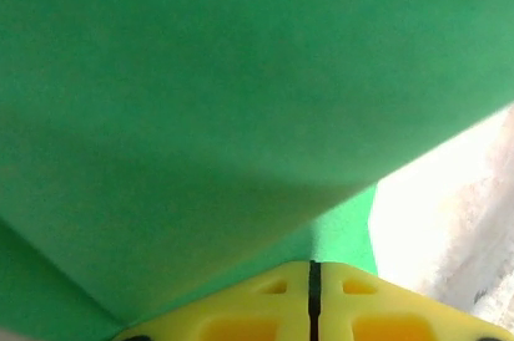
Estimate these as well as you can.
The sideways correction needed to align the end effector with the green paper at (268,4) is 0.6 cm left.
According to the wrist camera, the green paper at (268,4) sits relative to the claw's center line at 5.5 cm up.
